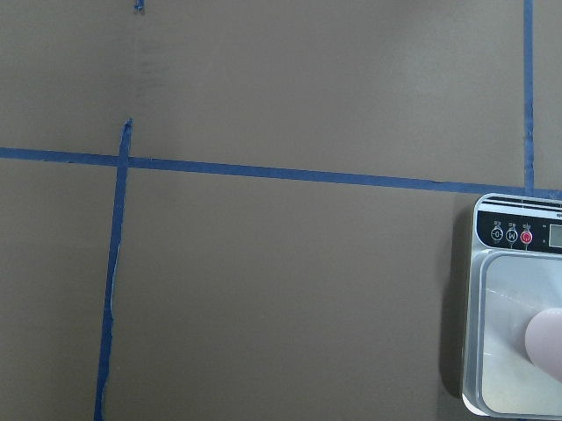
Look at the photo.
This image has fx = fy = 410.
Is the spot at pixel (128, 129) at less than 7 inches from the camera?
no
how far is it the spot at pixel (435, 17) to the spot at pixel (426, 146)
about 5.4 inches
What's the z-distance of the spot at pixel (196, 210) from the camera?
about 15.2 inches
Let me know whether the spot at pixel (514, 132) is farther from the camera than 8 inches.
yes
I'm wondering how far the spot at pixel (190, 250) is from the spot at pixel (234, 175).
about 3.2 inches
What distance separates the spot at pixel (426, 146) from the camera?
about 16.1 inches
